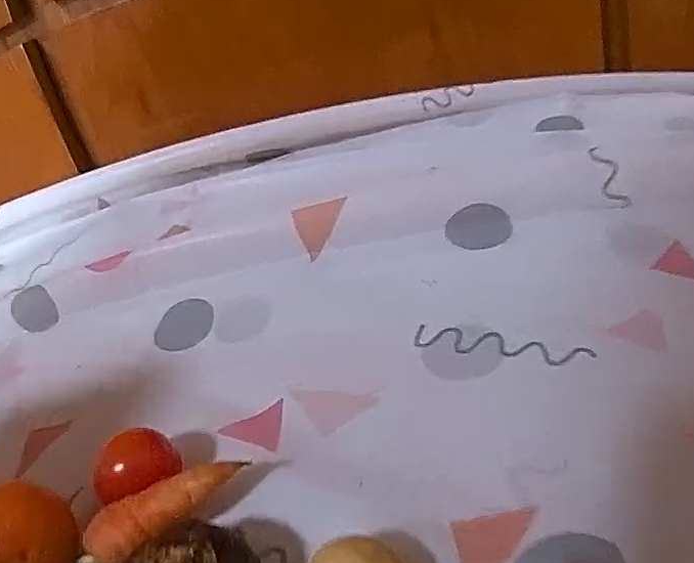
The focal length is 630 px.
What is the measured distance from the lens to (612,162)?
0.26m

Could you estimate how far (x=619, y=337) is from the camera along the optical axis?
21.1 cm

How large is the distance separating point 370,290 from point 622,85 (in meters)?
0.24

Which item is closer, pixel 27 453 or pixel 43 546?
pixel 43 546

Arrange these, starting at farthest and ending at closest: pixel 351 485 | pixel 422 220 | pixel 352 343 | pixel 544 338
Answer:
pixel 422 220 → pixel 352 343 → pixel 544 338 → pixel 351 485

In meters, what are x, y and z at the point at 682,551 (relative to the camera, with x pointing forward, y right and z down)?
(0.135, 0.087, 0.066)

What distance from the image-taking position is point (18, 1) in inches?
14.98

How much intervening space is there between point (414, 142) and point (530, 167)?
107 mm

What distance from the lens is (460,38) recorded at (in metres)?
0.39

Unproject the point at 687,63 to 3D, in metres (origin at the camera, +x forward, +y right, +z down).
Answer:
(0.374, 0.225, -0.165)

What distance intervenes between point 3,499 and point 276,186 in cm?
24.0

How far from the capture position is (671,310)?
0.22m

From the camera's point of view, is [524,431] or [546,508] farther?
[524,431]

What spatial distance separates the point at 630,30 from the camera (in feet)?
1.21

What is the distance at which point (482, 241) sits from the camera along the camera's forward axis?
272 mm

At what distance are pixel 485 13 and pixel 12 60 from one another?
0.33 metres

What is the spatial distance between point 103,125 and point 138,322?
21.4 cm

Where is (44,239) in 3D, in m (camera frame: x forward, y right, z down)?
(0.411, -0.212, -0.040)

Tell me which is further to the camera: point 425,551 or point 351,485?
point 351,485

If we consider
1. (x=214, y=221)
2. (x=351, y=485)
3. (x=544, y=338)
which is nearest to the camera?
(x=351, y=485)

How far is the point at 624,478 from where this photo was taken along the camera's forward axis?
160 mm

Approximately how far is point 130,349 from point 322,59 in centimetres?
23.3

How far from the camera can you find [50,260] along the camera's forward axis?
38.0cm
